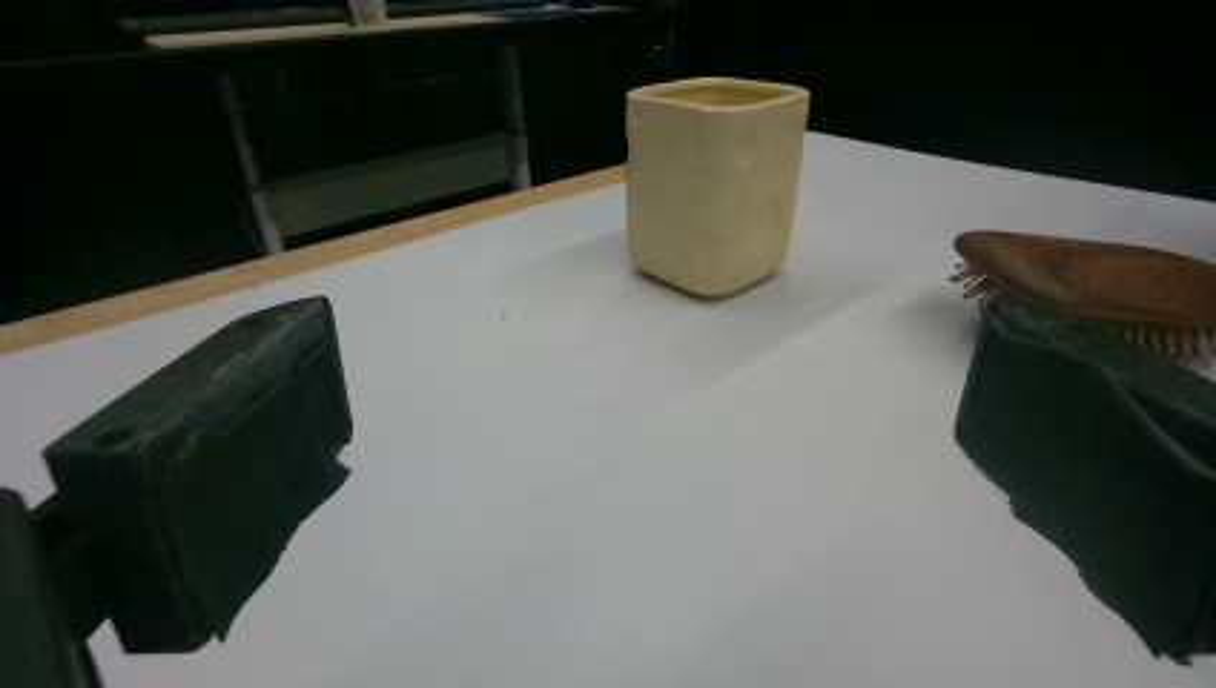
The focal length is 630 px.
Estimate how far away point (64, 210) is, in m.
1.380
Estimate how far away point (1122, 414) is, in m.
0.061
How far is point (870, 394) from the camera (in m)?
0.290
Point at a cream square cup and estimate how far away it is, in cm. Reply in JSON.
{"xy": [715, 130], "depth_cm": 31.1}
